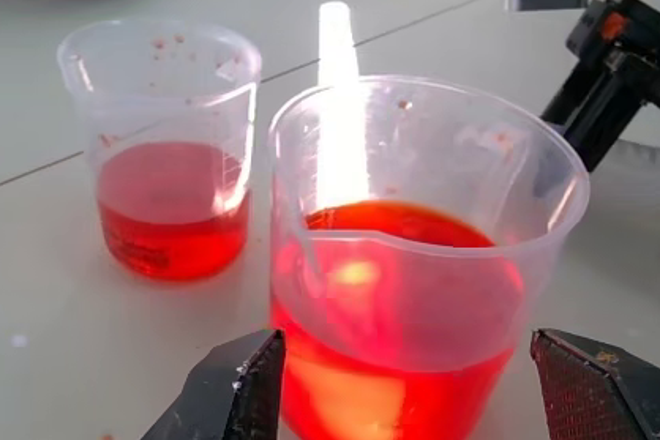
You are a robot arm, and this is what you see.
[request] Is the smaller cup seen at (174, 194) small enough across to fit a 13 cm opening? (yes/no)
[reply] Yes.
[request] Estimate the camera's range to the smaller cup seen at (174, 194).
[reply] Its depth is about 24.9 cm.
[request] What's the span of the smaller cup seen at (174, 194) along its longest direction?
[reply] Around 10.9 cm long.
